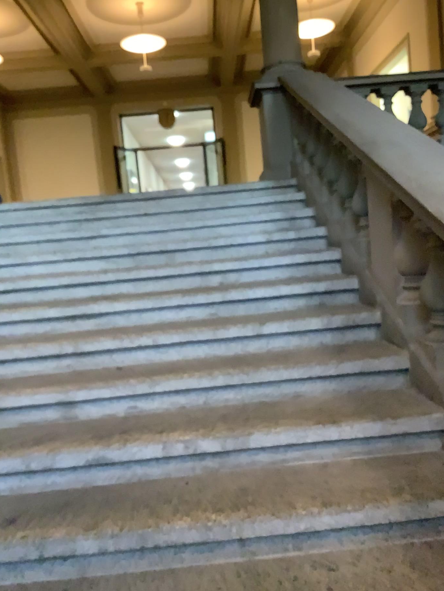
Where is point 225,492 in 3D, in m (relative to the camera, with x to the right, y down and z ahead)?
(0.01, 0.67, 1.78)

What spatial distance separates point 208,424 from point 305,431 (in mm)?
382

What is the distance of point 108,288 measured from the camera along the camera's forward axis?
3.11m

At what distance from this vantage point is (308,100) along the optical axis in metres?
3.64

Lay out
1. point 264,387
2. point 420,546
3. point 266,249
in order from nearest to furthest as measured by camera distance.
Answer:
point 420,546
point 264,387
point 266,249

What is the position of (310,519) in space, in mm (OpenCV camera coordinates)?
(274, 695, 1631)

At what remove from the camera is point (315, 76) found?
4.13 metres

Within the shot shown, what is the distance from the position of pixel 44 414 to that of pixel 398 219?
177cm

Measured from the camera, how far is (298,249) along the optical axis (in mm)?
3448

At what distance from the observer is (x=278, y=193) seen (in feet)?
14.1

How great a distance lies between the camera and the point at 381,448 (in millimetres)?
1961

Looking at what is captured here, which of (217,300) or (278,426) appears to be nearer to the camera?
(278,426)

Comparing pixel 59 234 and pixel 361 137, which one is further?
pixel 59 234

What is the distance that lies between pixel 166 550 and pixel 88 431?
61 cm

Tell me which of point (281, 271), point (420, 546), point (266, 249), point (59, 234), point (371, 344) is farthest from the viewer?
point (59, 234)

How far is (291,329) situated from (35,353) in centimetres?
128

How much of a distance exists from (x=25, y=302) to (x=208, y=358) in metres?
1.25

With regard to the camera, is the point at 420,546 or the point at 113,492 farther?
the point at 113,492

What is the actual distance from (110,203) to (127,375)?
2.34 meters

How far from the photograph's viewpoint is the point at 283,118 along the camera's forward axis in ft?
15.7

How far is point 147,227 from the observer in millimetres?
3858

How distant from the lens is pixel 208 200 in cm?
418

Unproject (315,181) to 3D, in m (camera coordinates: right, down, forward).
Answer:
(0.72, -0.89, 4.06)
